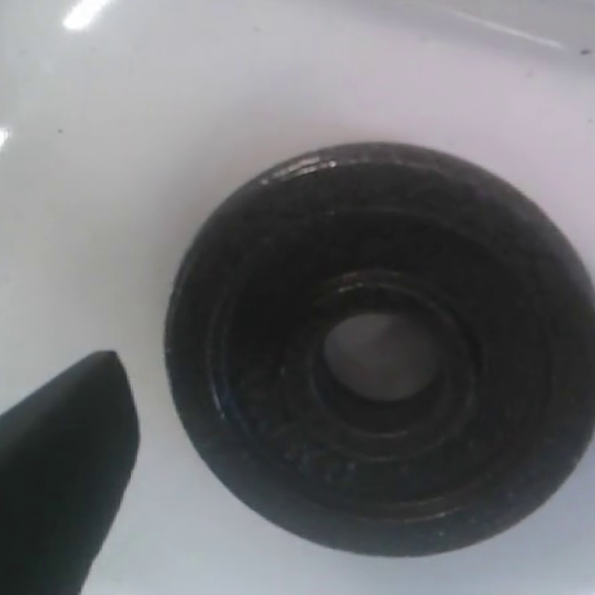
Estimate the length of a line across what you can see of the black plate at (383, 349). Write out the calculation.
Physical span ≈ 8.4 cm
Edges: (384, 144), (384, 552)
Apparent span = 552 - 144 = 408 px
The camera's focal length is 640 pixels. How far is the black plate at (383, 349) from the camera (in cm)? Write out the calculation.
Depth = focal length * physical span / apparent span = 640 * 8.4 / 408 = 13.2 cm
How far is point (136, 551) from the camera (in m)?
0.160
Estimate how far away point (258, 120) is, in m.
0.136
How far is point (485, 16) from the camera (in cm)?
12.7
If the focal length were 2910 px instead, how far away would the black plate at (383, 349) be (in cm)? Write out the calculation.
Depth = focal length * physical span / apparent span = 2910 * 8.4 / 408 = 59.9 cm
